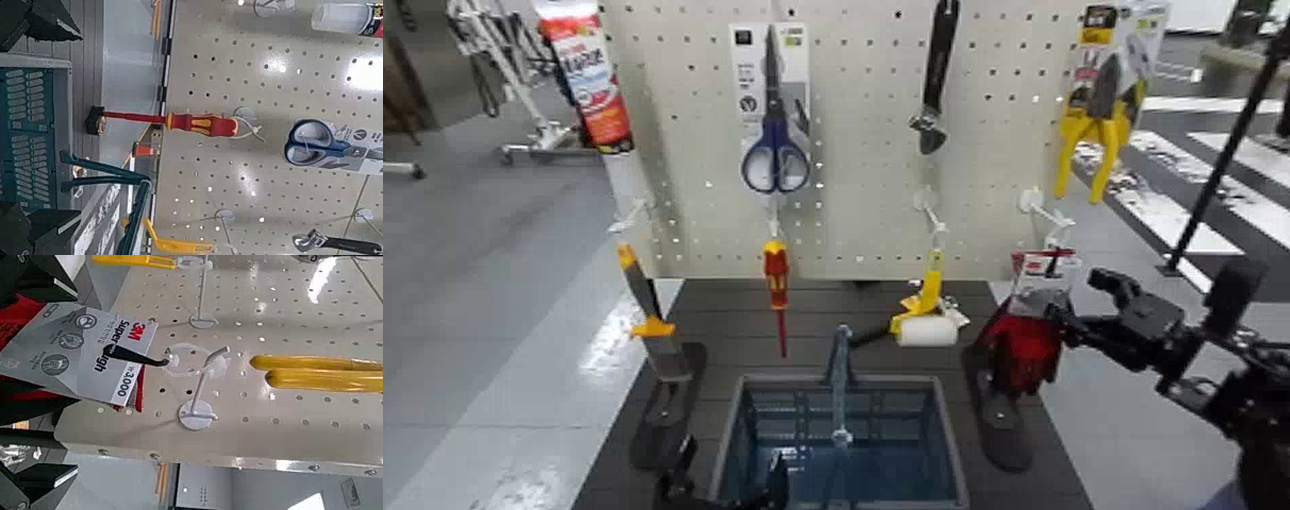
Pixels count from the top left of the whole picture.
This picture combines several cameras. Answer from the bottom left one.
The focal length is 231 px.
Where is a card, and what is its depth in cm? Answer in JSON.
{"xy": [82, 353], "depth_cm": 15.3}
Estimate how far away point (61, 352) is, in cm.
15.0
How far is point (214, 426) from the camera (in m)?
0.222
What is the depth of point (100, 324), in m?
0.169
